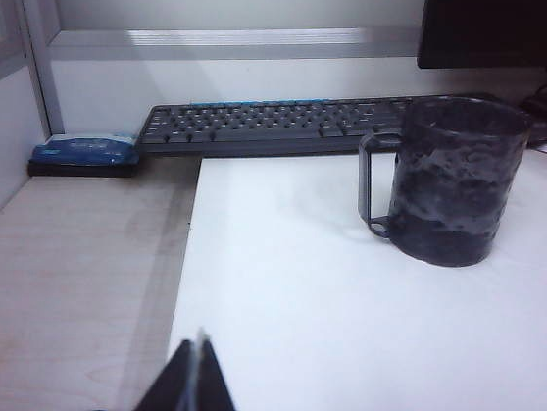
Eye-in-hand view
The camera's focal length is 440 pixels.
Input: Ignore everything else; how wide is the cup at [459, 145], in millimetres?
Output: Around 98 millimeters.
